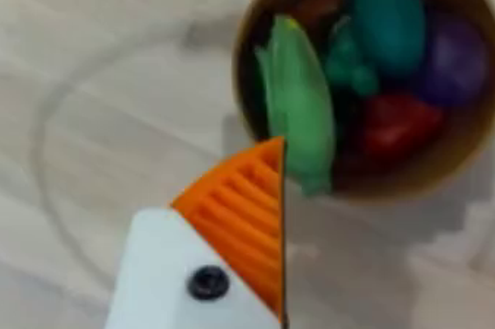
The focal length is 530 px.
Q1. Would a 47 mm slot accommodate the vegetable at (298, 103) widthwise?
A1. Yes.

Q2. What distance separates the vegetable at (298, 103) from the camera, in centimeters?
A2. 28.3 cm.

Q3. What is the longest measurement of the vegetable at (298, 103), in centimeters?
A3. 10.4 cm.

